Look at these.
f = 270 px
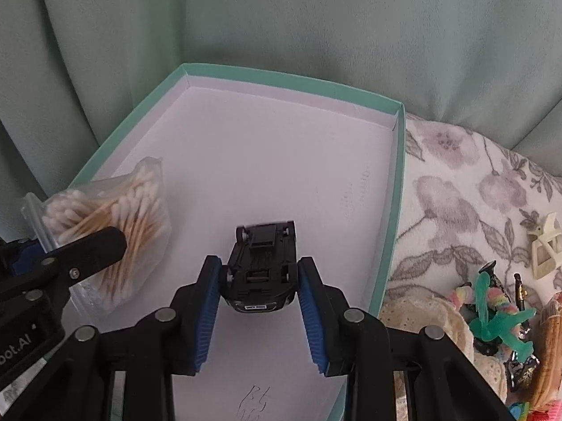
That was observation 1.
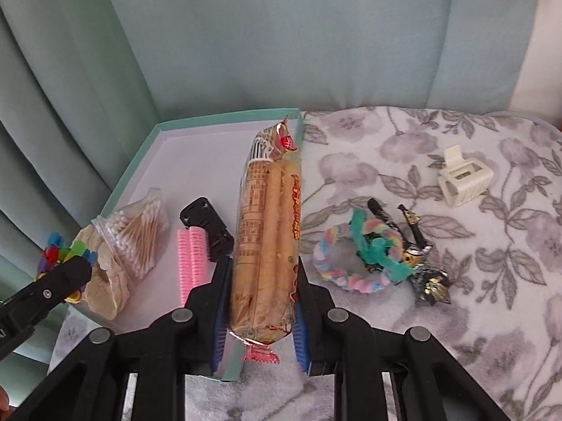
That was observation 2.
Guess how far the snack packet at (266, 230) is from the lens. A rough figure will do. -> 4 inches
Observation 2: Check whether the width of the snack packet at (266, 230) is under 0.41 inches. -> no
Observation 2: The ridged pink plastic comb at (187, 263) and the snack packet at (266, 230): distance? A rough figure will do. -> 6 inches
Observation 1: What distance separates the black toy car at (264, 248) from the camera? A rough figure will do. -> 5 inches
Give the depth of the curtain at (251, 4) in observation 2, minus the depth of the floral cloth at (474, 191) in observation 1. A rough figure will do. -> 2 inches
